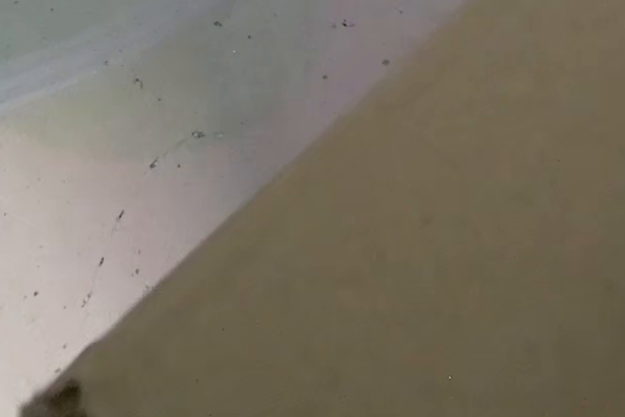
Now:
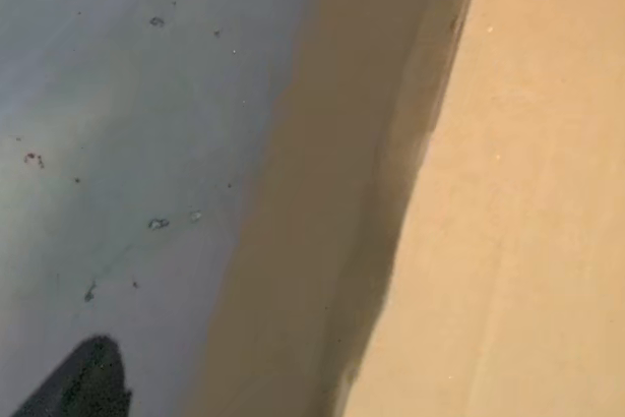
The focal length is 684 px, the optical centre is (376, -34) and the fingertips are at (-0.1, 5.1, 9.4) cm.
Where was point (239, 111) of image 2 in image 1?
[255, 83]
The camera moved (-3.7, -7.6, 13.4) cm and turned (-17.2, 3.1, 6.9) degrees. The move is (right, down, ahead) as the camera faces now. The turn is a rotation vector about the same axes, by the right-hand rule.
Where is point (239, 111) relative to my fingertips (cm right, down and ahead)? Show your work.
Same point in image 1: (255, 83)
Lens distortion: small
Corrected for the turn = (255, 83) rotated by (17.2, -3.1, -6.9) degrees = (220, -107)
Disparity in y = -107 - 111 = -218 px
Pixels from centre = -107 - (-34) = -73 px
Depth = (focal length * move down - pixels from centre * move ahead) / disparity = (684 * (-7.6) - (-73) * 13.4) / (-218) = (-5198.4 - (-978.2)) / (-218) = -4220.2 / (-218) = 19.4 cm
Right of the camera: about -3.9 cm
Down from the camera: about 3.8 cm
From the fingertips = (right, down, depth) - fingertips = (-3.9, 3.8, 19.4) - (-0.1, 5.1, 9.4) = (-3.8, -1.3, 10.0) cm
Between the fingers? no
